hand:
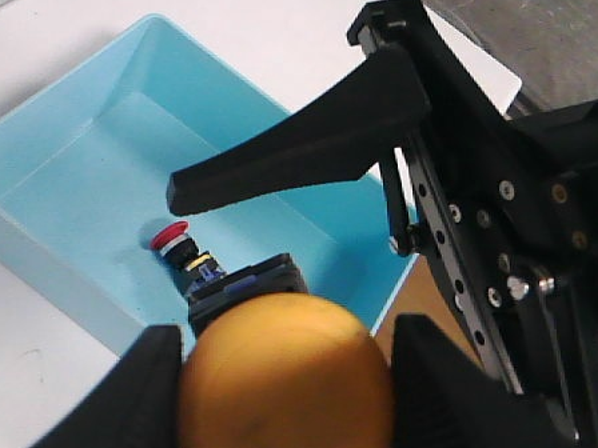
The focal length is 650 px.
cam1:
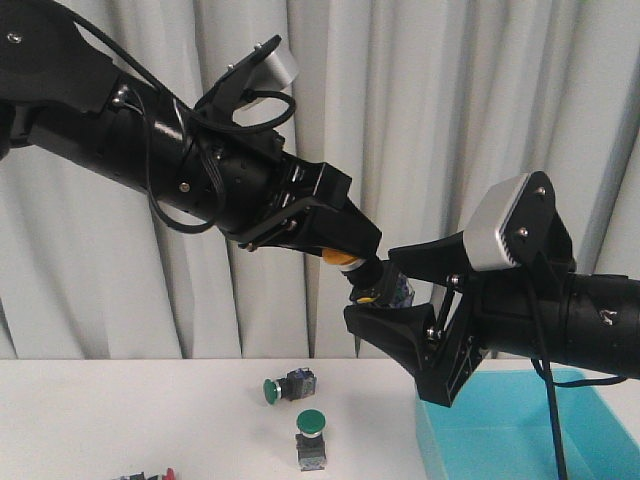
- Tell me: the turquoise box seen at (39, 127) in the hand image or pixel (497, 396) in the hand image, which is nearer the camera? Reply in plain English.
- Pixel (497, 396) in the hand image.
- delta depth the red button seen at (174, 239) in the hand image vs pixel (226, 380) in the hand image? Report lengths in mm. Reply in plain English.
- 452 mm more distance.
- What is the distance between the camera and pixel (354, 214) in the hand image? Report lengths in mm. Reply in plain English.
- I'd estimate 614 mm.
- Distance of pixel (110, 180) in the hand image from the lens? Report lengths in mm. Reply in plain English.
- It's roughly 589 mm from the lens.
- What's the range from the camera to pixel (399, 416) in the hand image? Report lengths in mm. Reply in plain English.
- Around 104 mm.
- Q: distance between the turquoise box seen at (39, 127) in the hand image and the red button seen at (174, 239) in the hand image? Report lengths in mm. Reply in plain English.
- About 140 mm, straight-line.
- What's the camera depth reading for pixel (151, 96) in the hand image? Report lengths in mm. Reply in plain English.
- Close to 643 mm.
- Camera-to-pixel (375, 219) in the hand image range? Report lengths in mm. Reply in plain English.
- It's roughly 606 mm from the lens.
